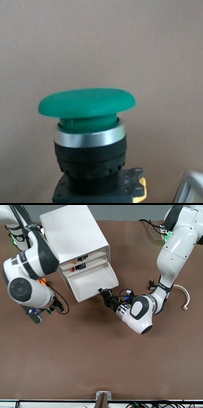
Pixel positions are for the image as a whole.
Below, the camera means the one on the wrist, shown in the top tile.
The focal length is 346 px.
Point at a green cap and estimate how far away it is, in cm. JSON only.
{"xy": [87, 103], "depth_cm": 13.4}
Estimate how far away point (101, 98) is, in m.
0.14
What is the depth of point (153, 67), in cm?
36.6
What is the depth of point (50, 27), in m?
0.34
